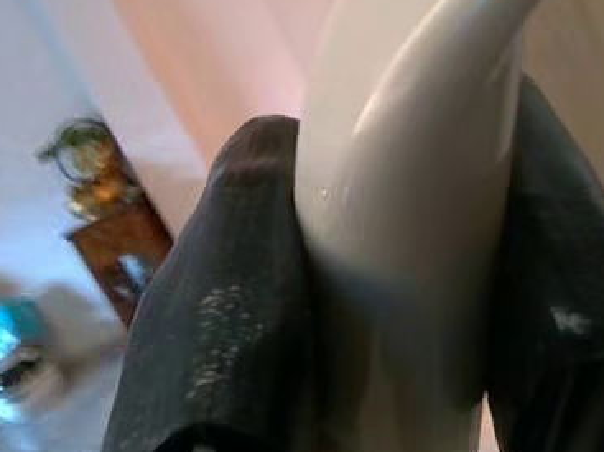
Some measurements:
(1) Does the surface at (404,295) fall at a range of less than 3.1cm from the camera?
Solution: no
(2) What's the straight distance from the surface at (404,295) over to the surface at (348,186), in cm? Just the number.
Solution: 1.2
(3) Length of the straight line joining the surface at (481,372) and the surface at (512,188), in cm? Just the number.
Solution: 1.9
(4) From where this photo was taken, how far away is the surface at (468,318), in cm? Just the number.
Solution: 6.5
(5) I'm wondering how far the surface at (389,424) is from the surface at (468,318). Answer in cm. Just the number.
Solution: 1.7
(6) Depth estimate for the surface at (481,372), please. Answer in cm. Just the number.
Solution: 6.8
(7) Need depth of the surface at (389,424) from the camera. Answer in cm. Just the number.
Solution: 7.5
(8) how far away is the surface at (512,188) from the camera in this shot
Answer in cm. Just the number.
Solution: 6.1
